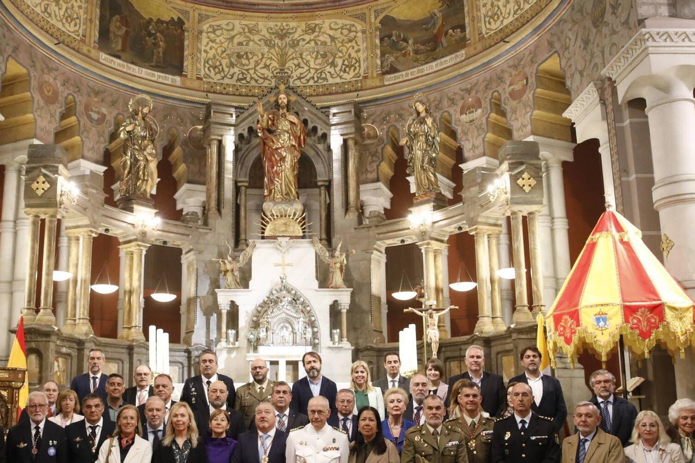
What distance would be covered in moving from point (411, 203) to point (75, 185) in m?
6.99

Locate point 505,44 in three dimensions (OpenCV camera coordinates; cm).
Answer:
(277, -331, 1336)

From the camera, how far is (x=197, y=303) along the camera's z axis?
14447 mm

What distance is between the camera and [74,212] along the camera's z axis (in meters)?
12.6

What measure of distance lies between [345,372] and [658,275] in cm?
705

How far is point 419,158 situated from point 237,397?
28.8 ft

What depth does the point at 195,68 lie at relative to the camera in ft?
52.2

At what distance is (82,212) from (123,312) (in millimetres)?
2179

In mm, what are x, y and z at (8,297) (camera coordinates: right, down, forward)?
(-5888, 1137, 11993)

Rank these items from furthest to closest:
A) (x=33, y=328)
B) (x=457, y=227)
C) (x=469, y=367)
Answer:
(x=457, y=227) > (x=33, y=328) > (x=469, y=367)

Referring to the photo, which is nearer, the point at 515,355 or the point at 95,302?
the point at 515,355

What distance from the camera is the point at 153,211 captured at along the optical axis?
14.1 m

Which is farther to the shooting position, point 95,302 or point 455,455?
point 95,302

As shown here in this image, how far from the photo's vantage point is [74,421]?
16.9ft

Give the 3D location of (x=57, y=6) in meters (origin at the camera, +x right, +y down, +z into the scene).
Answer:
(-5.35, -4.15, 13.09)

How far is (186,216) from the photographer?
597 inches

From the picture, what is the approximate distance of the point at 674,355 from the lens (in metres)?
7.06

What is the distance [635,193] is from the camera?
28.6 ft

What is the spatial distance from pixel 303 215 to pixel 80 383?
8.49m

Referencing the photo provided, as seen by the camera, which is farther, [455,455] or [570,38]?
[570,38]

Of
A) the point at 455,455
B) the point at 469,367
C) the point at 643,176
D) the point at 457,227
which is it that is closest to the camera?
the point at 455,455

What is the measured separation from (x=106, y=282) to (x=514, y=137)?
850cm

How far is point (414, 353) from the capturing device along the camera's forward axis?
830 centimetres
